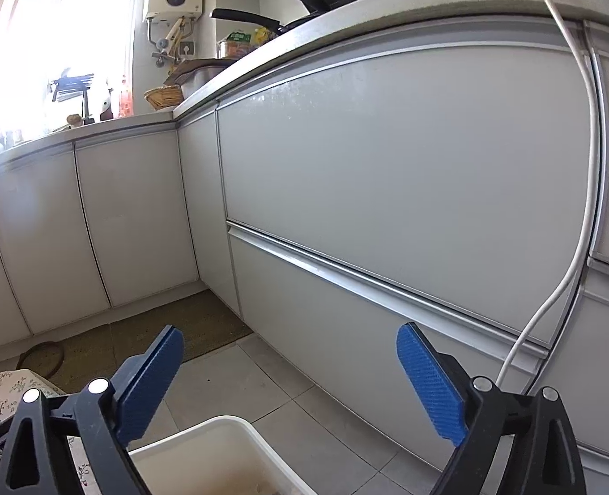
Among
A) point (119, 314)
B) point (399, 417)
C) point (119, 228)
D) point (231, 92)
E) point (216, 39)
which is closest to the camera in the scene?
point (399, 417)

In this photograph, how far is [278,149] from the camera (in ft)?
1.529

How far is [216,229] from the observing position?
0.790 metres

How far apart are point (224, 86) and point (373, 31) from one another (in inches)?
14.88

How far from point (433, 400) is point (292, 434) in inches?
23.41

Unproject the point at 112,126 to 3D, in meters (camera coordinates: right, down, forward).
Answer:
(-0.654, -0.423, 0.712)

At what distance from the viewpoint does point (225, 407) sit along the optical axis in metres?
0.604

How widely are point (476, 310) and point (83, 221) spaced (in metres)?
1.089

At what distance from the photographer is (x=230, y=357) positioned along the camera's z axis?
785 mm

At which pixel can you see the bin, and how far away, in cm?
(251, 432), 29.4 cm

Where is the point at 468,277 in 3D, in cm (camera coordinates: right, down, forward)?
(18.0, 3.1, 26.2)

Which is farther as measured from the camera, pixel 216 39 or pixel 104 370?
pixel 216 39

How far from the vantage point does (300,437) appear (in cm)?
52.2

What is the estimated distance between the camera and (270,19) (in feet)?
1.628

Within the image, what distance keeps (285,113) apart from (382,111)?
0.192 meters

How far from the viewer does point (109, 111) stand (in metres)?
1.038

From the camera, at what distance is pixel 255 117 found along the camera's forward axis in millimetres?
492

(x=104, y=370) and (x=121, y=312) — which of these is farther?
(x=121, y=312)

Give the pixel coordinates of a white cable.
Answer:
[564,279]
